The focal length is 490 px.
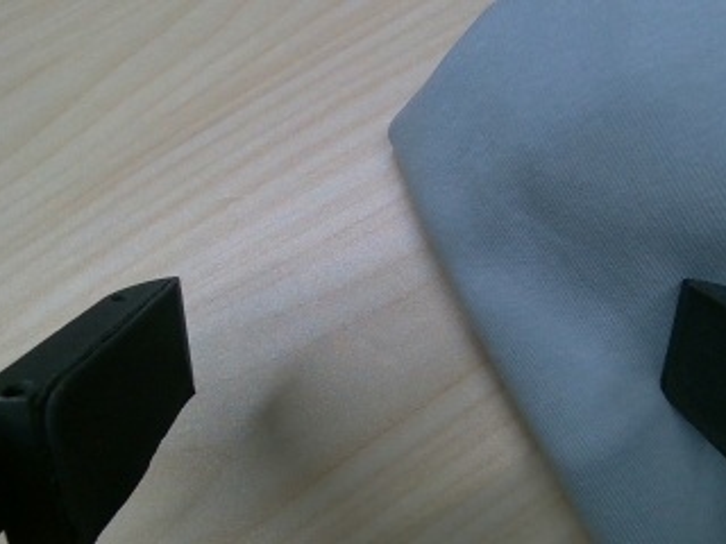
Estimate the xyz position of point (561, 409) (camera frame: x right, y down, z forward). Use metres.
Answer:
(0.037, 0.025, 0.089)

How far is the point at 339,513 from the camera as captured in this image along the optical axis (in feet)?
0.324

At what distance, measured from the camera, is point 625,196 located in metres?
0.095

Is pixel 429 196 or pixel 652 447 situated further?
pixel 429 196

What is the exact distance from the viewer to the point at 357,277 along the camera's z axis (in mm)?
117

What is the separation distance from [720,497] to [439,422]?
1.93 inches

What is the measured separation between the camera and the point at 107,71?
155mm

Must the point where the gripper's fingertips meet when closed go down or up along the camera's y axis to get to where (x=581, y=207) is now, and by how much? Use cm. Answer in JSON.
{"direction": "up", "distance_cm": 2.1}

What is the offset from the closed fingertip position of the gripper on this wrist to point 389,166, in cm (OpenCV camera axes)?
(-0.7, -3.5, 1.3)

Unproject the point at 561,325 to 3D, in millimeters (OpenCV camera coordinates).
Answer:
(37, 10, 89)

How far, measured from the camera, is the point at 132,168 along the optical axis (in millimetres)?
140

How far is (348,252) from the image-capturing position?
12.0cm

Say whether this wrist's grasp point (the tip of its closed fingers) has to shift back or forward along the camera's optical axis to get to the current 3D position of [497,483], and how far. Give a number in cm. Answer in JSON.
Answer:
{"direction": "back", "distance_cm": 1.8}

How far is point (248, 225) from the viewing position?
0.127 m

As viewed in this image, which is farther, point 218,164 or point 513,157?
point 218,164

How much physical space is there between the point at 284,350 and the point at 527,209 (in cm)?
6.2

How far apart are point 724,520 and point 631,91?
7.8cm

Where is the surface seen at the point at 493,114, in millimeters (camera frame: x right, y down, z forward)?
(29, -34, 106)

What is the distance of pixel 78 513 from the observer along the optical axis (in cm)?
6.2

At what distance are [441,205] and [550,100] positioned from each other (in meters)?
0.031

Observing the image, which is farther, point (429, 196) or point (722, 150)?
point (429, 196)

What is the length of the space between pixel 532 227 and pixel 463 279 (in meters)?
0.018

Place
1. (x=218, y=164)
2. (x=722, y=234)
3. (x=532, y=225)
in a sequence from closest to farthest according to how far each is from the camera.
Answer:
(x=722, y=234), (x=532, y=225), (x=218, y=164)

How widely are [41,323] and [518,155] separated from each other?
12.3cm

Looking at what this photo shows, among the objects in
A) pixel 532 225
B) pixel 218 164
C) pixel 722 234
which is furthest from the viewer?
pixel 218 164

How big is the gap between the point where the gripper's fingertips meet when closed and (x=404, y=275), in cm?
0.8

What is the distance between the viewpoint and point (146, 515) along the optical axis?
107 mm
